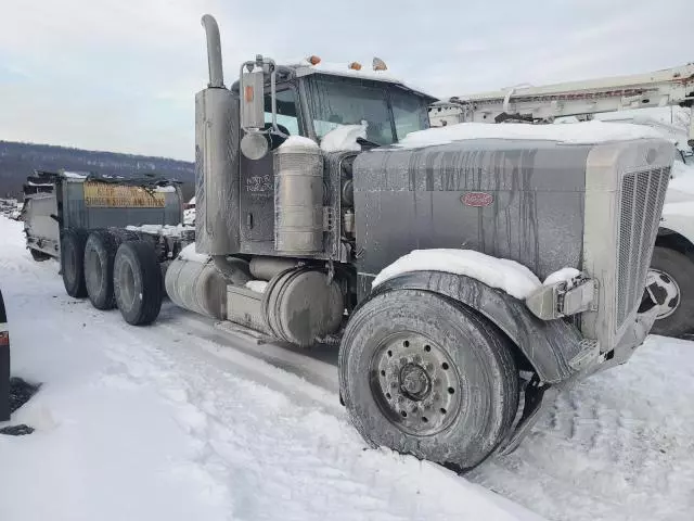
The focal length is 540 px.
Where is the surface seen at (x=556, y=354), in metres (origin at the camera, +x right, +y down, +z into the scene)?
(1.08, 0.48, 2.80)

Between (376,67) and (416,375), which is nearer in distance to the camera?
(416,375)

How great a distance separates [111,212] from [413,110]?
20.7 feet

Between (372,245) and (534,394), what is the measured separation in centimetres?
142

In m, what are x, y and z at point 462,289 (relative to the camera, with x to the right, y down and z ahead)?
(0.63, 0.16, 2.97)

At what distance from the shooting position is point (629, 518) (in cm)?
275

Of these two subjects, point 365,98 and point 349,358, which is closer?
point 349,358

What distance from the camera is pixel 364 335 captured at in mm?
3316

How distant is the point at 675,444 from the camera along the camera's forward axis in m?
3.53

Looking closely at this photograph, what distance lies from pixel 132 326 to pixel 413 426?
4480 millimetres

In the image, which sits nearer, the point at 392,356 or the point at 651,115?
the point at 392,356

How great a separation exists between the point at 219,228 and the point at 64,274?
4802 millimetres

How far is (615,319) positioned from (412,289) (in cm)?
114

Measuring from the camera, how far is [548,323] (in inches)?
113

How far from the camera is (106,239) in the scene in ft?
24.3

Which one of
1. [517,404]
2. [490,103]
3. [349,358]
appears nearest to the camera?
[517,404]

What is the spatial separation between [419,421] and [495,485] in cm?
54

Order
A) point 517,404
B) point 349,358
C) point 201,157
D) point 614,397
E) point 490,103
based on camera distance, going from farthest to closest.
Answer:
1. point 490,103
2. point 201,157
3. point 614,397
4. point 349,358
5. point 517,404

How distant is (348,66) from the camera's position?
15.3ft

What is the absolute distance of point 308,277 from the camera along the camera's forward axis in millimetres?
4422

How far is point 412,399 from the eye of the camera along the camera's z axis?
316cm

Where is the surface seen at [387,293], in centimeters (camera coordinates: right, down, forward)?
(24, 20, 324)

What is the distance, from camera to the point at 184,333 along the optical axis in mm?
6133
